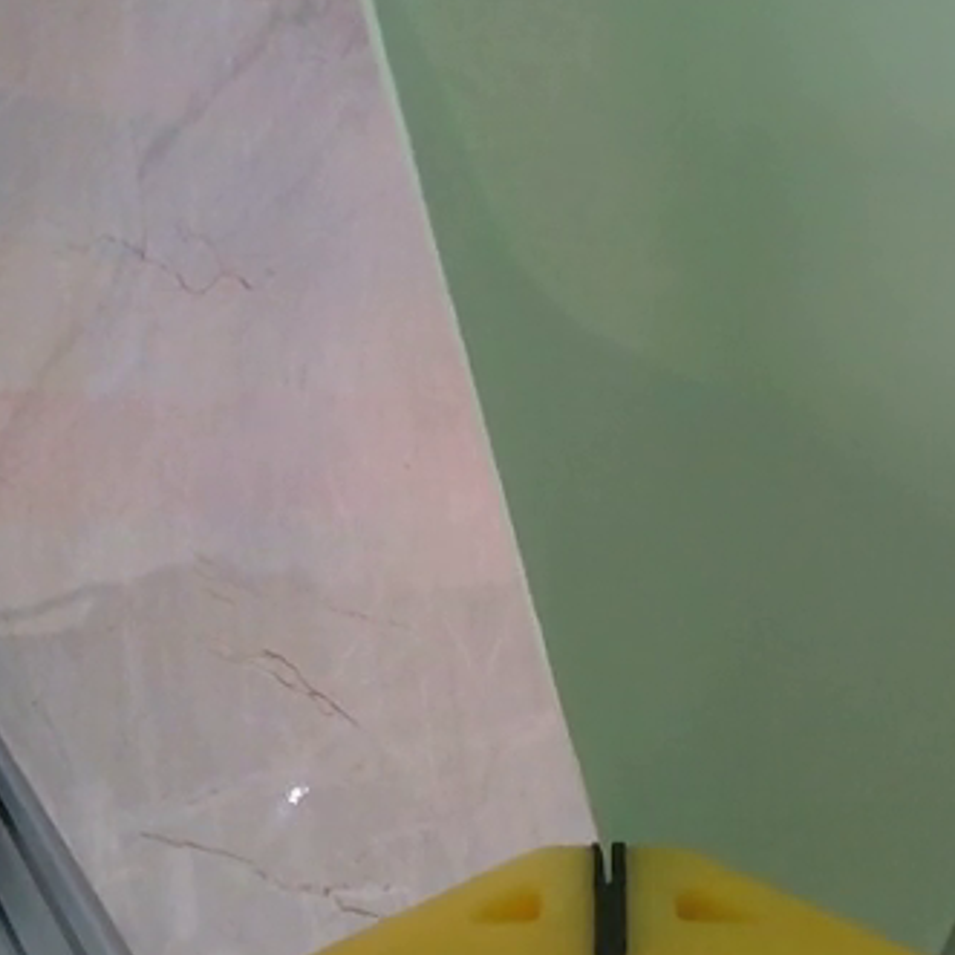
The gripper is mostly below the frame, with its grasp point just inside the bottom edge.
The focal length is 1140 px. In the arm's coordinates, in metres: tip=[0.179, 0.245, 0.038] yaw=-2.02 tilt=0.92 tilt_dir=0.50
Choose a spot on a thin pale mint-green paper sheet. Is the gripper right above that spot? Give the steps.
Thin pale mint-green paper sheet: pixel (843, 119)
Spot straight below the gripper: (780, 853)
Error right in the image ≈ 0.007 m
Error up in the image ≈ 0.068 m
Image right, in the arm's axes = (cos(yaw), sin(yaw)) = (cos(-2.02), sin(-2.02)) = (-0.434, -0.901)
Image up, in the arm's axes = (-sin(yaw), cos(yaw)) = (0.901, -0.434)
Move = error right · image right + error up · image up = 0.007 · (-0.434, -0.901) + 0.068 · (0.901, -0.434) = (0.058, -0.036) m
Goal = tip + move = (0.179, 0.245) + (0.058, -0.036) = (0.237, 0.209) m
Distance to move = √(0.058² + (-0.036)²) = 0.068 m
Lined up (within 0.02 m)? 0.068 ≥ 0.02, so no
